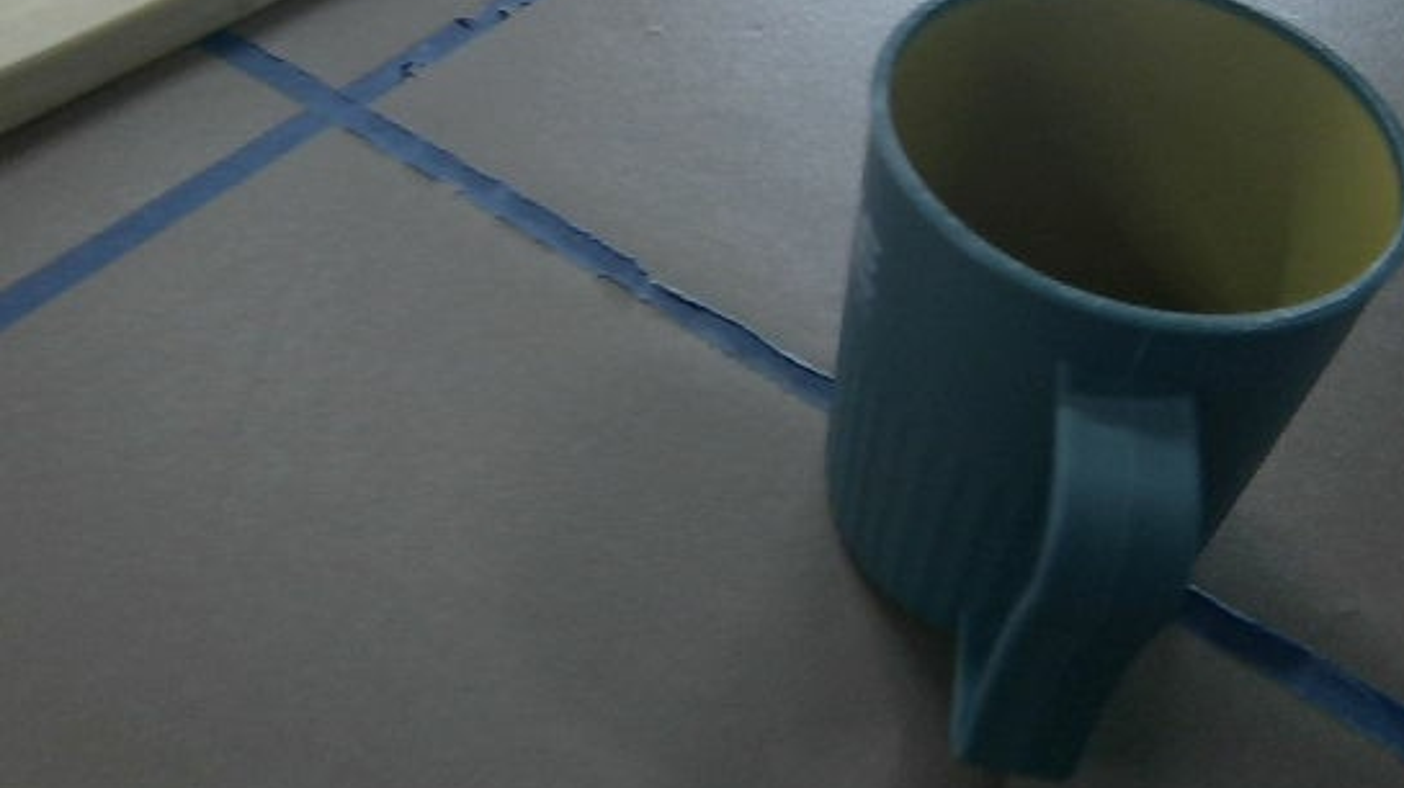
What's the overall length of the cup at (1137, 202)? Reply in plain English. A ruler laid along the cup at (1137, 202) would read about 121 mm.
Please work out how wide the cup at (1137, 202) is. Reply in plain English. The breadth of the cup at (1137, 202) is about 73 mm.
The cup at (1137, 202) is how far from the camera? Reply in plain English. The estimated depth of the cup at (1137, 202) from the camera is 232 mm.
